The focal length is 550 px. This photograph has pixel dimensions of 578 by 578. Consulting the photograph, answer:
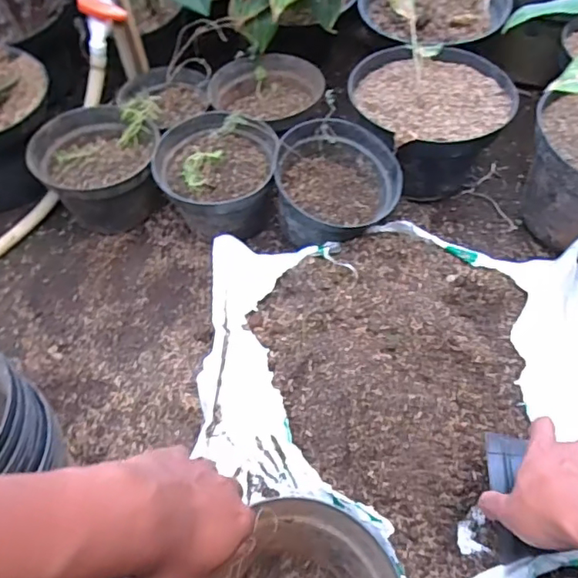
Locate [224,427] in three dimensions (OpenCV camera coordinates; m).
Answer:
(-0.068, 0.146, 0.576)

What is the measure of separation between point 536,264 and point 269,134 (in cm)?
39.1

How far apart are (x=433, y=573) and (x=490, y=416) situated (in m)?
0.186

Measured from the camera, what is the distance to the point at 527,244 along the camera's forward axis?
0.796 metres

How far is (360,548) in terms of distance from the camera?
18.98 inches

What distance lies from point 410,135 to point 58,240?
52.5cm

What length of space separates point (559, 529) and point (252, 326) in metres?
0.347

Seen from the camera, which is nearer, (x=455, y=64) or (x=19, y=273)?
(x=19, y=273)

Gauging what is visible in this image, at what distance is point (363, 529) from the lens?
0.479 m

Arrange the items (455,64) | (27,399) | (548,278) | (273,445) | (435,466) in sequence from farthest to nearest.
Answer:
(455,64) > (548,278) > (435,466) > (273,445) > (27,399)

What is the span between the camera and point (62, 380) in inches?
26.26

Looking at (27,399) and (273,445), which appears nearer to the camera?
(27,399)

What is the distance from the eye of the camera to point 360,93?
80.7 centimetres

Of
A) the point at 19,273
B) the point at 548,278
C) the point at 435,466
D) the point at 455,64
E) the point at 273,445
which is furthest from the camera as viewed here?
the point at 455,64

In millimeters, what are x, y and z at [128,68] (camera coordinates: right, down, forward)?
(-261, -358, 885)

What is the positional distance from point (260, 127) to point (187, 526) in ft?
1.868

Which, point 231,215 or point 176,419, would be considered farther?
point 231,215

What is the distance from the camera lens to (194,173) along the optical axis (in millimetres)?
739

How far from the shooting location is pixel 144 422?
2.083 ft

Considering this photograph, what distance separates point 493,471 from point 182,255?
0.501 metres

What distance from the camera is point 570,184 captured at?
667 mm

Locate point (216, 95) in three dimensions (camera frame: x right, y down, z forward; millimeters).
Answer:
(-110, -296, 836)

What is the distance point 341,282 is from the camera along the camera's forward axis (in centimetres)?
69.3
